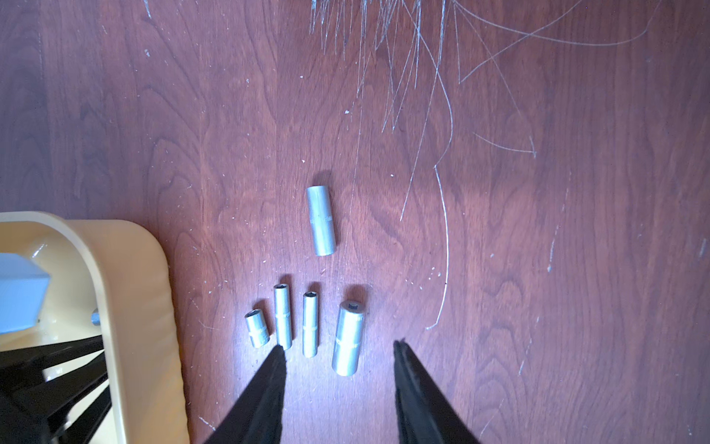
Lateral shift needed to align the end effector with the sockets (millimeters)? Use signs: + is right.
Answer: -27
How far ahead, along the approach direction, is the sockets from the gripper fingers (millimeters)?
Answer: 74
